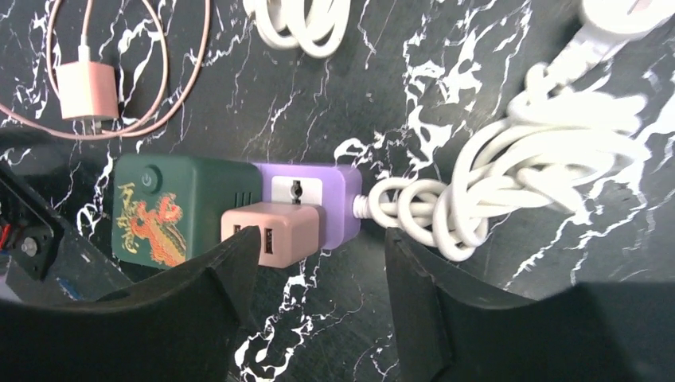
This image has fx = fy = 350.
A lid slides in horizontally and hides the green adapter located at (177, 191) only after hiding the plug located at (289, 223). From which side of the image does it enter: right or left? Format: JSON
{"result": "right"}

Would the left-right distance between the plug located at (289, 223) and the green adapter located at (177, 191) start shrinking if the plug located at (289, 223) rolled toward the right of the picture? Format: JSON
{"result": "no"}

